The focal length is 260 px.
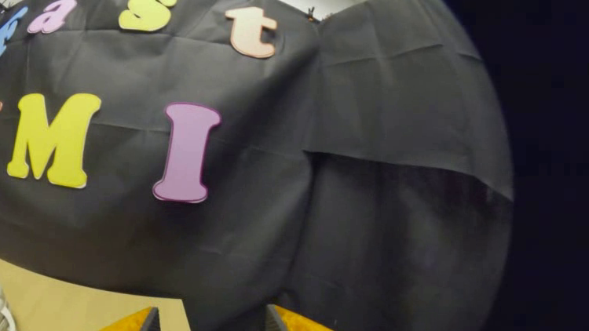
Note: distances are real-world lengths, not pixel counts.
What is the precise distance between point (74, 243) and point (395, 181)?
38.14 inches

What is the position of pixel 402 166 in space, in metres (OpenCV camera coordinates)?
(0.334, -0.007, 0.700)

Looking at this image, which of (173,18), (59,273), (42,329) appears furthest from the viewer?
(173,18)

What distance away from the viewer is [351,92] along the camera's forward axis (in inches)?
32.99

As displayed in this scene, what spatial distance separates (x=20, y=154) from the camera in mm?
376

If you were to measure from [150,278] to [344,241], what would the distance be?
0.626 m

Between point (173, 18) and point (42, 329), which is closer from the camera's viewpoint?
point (42, 329)

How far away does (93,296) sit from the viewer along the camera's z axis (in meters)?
0.420

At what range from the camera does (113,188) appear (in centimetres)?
52.1

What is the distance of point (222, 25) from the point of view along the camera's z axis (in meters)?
0.759

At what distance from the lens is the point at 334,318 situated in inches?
26.07

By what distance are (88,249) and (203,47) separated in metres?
0.831

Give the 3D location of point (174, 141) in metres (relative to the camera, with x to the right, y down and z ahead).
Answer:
(-0.321, -0.082, 0.615)

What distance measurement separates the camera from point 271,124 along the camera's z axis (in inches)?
32.59

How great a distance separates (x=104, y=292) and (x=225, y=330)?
0.479m

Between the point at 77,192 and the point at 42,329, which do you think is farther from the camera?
the point at 77,192

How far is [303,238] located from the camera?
2.776 feet

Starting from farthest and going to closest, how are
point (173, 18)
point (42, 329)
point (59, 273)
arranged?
point (173, 18)
point (59, 273)
point (42, 329)

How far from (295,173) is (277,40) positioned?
59.9cm

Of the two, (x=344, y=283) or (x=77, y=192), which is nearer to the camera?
(x=77, y=192)

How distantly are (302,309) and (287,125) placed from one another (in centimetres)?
74.0

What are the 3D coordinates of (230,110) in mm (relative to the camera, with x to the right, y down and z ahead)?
(-185, -192, 720)

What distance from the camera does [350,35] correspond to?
88.4 cm
